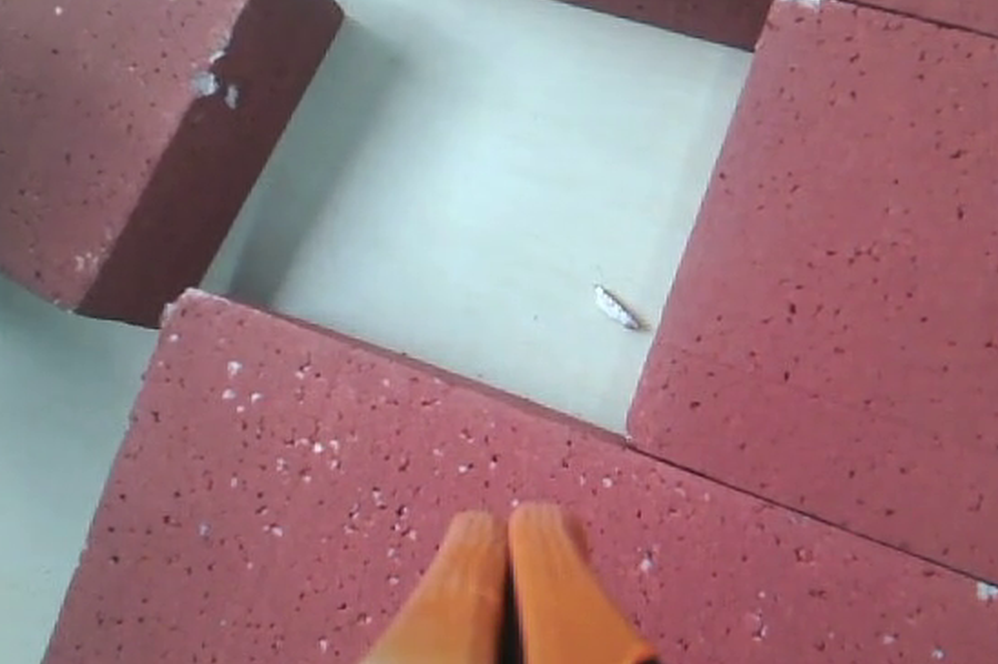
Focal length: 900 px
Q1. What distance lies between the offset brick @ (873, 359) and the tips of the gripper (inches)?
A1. roughly 4.9 in

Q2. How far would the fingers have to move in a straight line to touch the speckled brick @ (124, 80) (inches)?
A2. roughly 7.8 in

